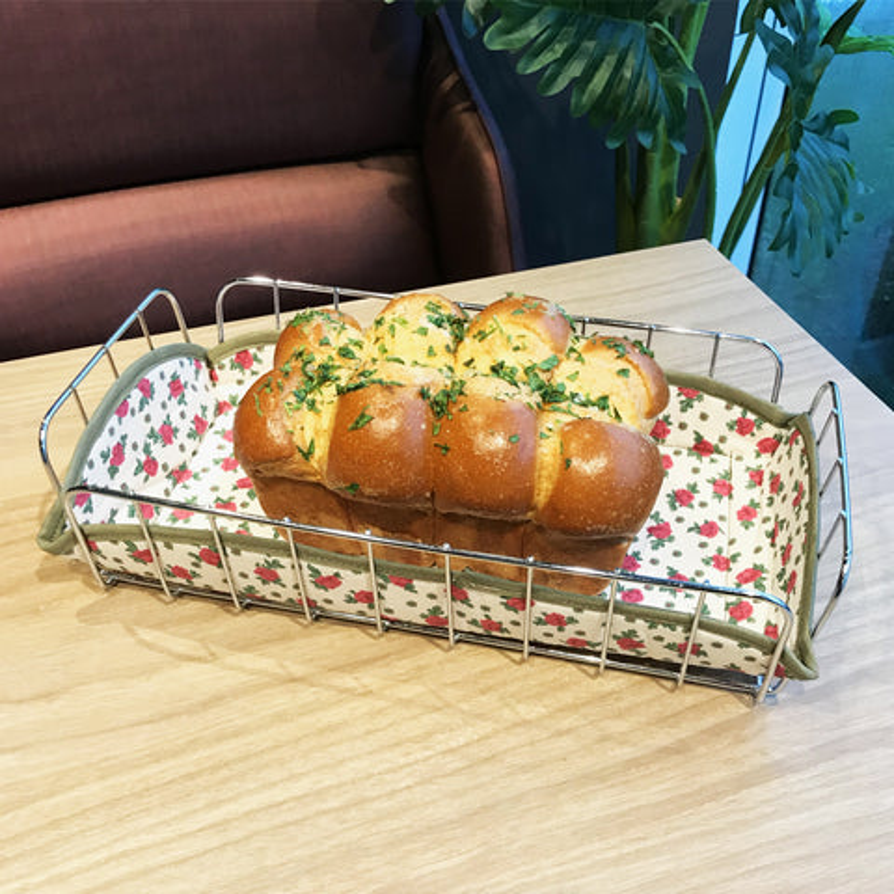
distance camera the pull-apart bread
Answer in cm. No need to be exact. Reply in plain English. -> The pull-apart bread appears at a camera distance of 51 cm.
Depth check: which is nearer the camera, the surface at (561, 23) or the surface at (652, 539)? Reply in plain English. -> Looking at the surface at (561, 23) and the surface at (652, 539), the camera sits closer to the surface at (652, 539).
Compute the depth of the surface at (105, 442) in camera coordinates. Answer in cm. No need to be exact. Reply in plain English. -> The camera sees the surface at (105, 442) at a depth of 58 cm.
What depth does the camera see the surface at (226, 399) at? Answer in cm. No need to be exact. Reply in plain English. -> The depth of the surface at (226, 399) is 65 cm.
